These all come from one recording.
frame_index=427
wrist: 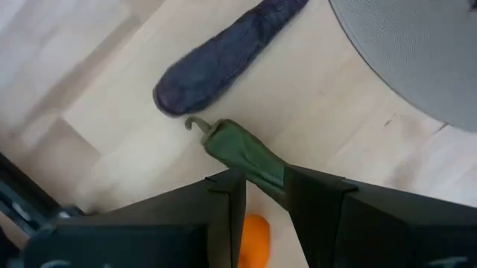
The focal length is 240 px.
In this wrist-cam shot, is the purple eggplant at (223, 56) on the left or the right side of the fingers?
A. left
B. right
A

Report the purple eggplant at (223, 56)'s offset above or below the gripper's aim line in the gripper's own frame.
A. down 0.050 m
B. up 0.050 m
B

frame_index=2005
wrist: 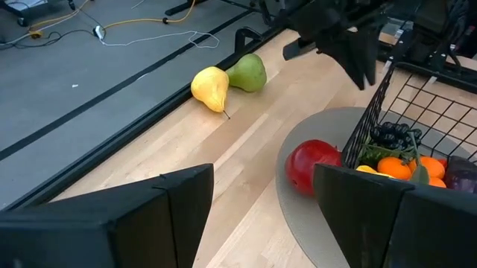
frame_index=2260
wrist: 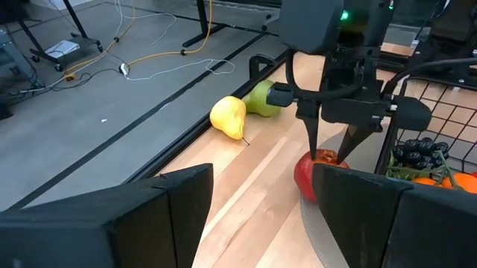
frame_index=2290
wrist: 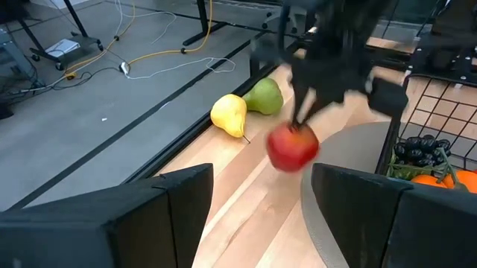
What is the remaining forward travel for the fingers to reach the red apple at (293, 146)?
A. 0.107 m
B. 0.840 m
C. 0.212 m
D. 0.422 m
C

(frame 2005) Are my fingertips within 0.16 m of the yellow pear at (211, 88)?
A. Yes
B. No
B

